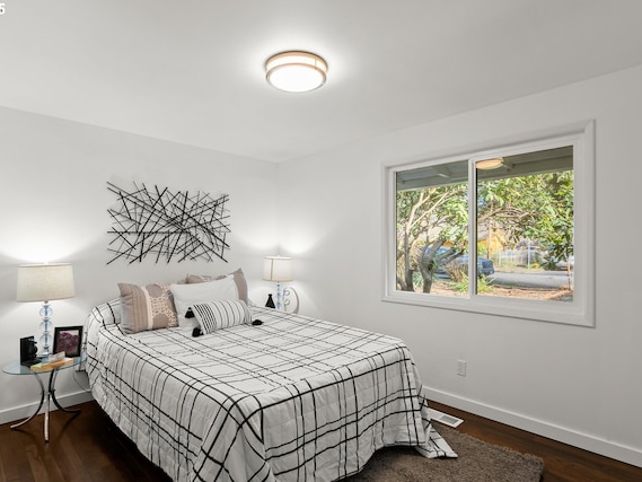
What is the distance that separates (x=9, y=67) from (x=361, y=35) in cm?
213

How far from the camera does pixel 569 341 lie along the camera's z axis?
2.67m

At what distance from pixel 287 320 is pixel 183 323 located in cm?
87

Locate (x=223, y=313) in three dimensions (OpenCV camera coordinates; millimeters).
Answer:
(-791, 588, 3169)

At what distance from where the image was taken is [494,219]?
10.5 ft

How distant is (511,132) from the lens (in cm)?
293

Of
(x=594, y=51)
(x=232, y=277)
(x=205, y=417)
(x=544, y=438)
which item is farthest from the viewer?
(x=232, y=277)

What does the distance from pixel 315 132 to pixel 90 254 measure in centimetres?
228

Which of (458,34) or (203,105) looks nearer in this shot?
(458,34)

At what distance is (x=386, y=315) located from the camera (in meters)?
3.71

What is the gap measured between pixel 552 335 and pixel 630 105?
1.56 metres

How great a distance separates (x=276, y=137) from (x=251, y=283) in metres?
1.74

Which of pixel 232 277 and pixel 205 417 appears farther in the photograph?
pixel 232 277

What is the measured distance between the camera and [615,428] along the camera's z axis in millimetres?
2493

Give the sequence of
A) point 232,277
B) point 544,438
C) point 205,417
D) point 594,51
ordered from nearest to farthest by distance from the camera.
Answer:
point 205,417
point 594,51
point 544,438
point 232,277

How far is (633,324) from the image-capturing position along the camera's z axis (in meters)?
2.44

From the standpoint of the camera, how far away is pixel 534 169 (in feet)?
9.74

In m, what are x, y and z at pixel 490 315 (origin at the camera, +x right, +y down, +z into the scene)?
(1.31, 0.58, 3.05)

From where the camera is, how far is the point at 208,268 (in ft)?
13.6

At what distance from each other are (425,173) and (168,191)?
250 cm

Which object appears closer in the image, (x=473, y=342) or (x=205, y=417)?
(x=205, y=417)

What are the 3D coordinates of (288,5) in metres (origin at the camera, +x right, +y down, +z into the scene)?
(-0.15, -1.10, 1.82)

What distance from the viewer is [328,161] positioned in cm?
428
